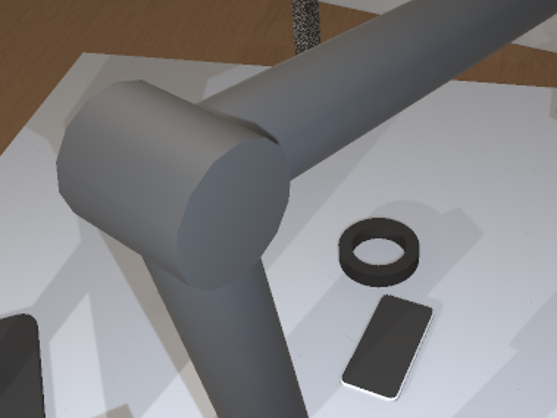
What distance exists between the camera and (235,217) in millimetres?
367

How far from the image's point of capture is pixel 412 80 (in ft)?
1.544

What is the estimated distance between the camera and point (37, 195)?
1.309m

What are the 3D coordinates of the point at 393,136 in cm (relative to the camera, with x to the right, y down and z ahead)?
(19.3, -12.3, 134.7)

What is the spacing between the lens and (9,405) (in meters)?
1.000

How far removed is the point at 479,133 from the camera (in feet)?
4.375

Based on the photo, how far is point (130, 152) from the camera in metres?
0.357

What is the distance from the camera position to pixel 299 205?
1.239 metres

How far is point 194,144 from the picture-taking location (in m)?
0.348

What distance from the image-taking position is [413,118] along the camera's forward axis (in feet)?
4.521
